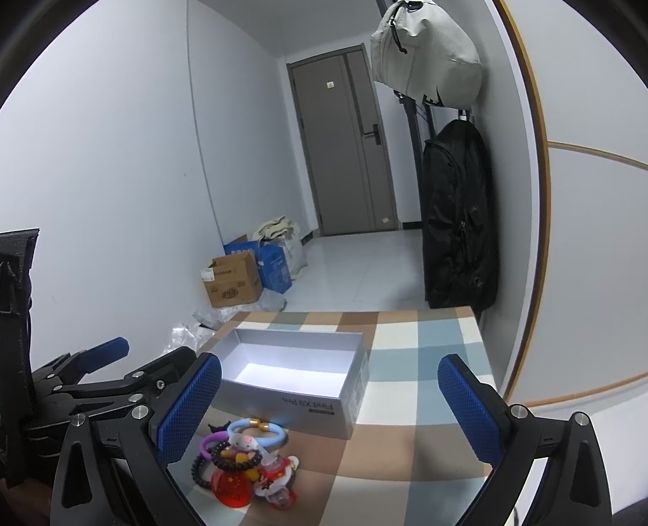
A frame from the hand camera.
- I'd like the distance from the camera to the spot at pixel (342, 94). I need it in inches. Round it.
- It's 87 inches away.
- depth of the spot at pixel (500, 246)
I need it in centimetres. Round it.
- Estimated at 46 centimetres.
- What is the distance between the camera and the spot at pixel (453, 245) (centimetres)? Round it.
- The camera is 48 centimetres from the spot at pixel (453, 245).
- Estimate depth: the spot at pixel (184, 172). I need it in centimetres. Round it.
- It's 120 centimetres away.
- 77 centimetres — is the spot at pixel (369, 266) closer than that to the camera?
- No
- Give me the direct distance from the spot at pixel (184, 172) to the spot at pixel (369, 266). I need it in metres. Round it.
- approx 1.32 metres
